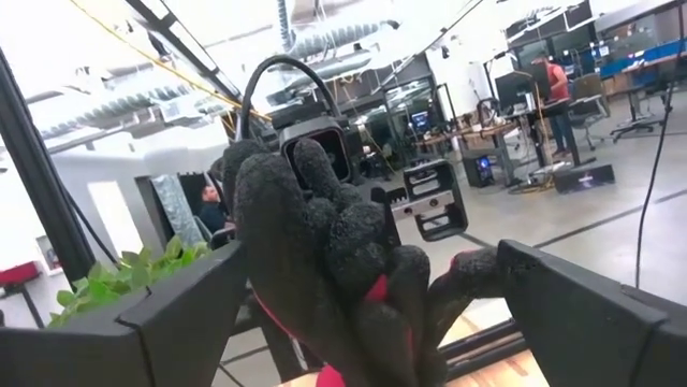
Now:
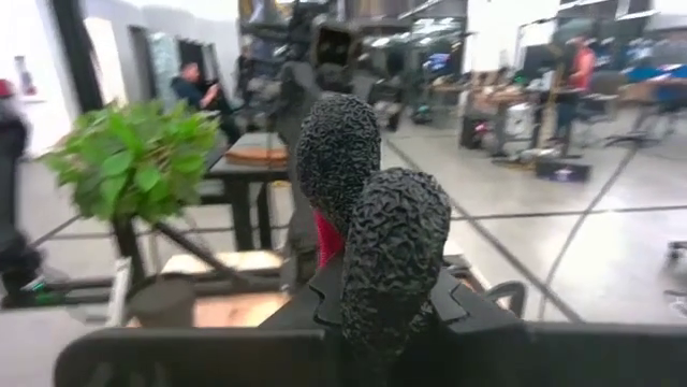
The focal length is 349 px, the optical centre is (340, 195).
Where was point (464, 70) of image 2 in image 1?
[447, 118]
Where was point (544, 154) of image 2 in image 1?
[557, 168]
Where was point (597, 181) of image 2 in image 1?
[623, 177]
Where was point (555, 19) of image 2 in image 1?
[511, 50]
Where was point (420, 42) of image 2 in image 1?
[397, 107]
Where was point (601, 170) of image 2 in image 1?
[621, 165]
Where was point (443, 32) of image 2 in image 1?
[416, 93]
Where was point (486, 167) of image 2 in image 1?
[505, 199]
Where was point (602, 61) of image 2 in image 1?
[570, 70]
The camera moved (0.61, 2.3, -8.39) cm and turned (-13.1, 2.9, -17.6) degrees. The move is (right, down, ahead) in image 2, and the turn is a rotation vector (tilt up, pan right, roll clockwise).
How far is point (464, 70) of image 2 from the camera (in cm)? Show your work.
In image 1: (447, 118)
Lens distortion: small
Corrected for the turn = (447, 118) rotated by (13.1, -2.9, 17.6) degrees = (466, 68)
Parallax in x = 466 - 464 = 2 px, too small to triangulate
Depth by eye ≈ 553.2 cm
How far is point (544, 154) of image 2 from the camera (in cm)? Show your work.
In image 1: (557, 168)
Lens distortion: small
Corrected for the turn = (557, 168) rotated by (13.1, -2.9, 17.6) degrees = (548, 154)
Parallax in x = 548 - 544 = 4 px, too small to triangulate
Depth by eye ≈ 460.1 cm
